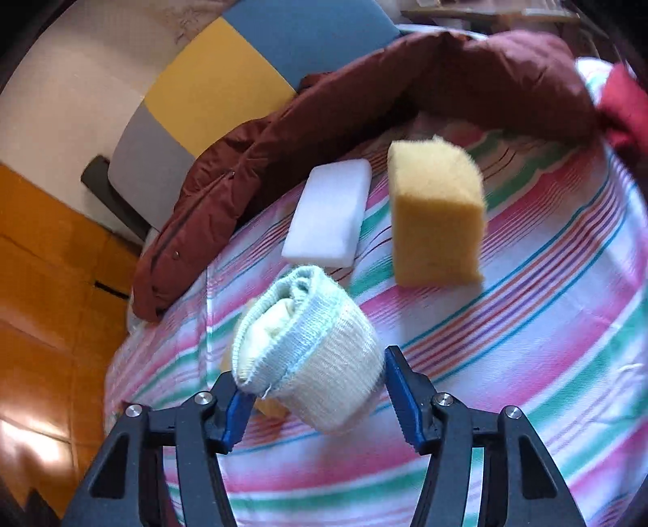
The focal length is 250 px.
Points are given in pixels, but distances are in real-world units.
Can you measure point (x=177, y=262) to point (x=512, y=340)? Use a full sentence.
Taking depth into account, point (x=177, y=262) and point (x=512, y=340) are 13.5 in apart.
Which is nearer in depth, the yellow sponge or point (x=241, y=243)? Use a full sentence.
In the depth comparison of the yellow sponge and point (x=241, y=243), the closer one is the yellow sponge.
Between point (x=297, y=295) and point (x=210, y=273), how much farther out is the latter? Use a full sentence.
With point (x=297, y=295) set to zero depth, point (x=210, y=273) sits at 8.0 in.
